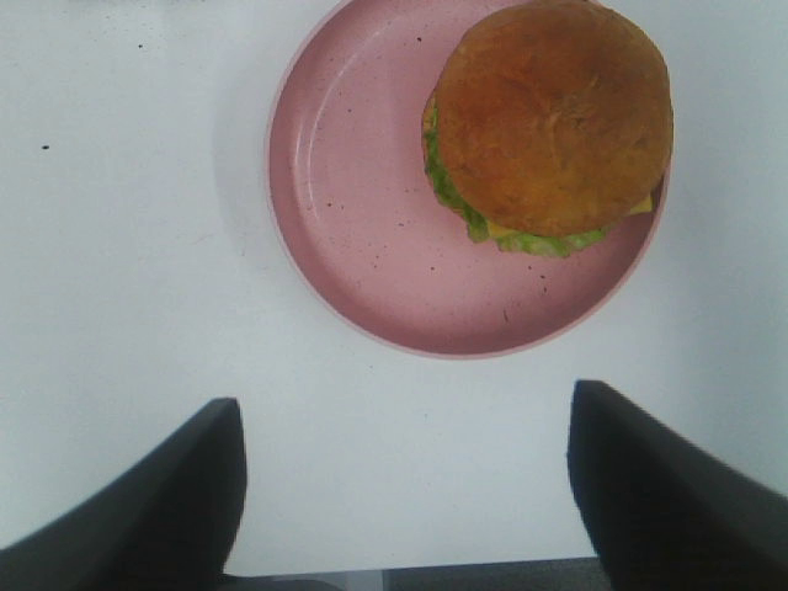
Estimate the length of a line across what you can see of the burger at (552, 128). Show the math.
Physical size ~ 11.9 cm
Edges: (424, 128), (672, 128)
Size in the image = 672 - 424 = 248 px
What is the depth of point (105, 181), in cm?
35.7
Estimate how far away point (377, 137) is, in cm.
34.7
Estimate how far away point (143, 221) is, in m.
0.358
